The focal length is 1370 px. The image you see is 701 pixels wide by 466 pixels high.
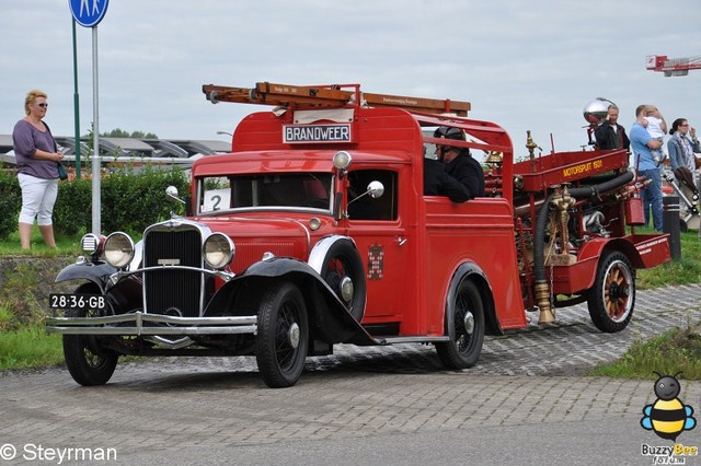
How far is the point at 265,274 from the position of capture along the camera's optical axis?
33.5ft

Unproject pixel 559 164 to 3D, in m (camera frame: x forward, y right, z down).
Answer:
(16.22, 2.47, -0.81)

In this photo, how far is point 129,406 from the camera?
9656mm

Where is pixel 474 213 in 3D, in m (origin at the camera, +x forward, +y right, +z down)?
(13.09, 1.19, -0.18)

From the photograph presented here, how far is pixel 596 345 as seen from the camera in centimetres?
1411

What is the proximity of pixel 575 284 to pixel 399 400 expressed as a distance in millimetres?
5506

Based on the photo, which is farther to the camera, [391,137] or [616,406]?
[391,137]

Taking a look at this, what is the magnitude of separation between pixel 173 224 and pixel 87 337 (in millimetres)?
1198

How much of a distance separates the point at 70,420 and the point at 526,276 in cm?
686

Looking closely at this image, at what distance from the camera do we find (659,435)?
7957mm

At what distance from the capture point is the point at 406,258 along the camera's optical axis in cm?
1217

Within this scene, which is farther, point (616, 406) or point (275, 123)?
point (275, 123)

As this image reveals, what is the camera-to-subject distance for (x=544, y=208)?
1482 cm

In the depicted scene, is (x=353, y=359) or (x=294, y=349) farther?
(x=353, y=359)

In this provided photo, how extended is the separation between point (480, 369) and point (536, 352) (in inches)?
53.7

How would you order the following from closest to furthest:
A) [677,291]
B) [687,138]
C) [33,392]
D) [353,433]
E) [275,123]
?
[353,433] → [33,392] → [275,123] → [677,291] → [687,138]

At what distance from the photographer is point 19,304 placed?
13977 millimetres

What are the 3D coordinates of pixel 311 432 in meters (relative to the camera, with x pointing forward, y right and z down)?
(8.38, -0.24, 1.22)

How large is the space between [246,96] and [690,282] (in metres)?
10.6

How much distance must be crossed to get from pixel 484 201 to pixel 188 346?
3.98 metres

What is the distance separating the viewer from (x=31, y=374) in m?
12.1

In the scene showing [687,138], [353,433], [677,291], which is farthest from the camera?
[687,138]

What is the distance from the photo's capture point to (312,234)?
11.3 metres
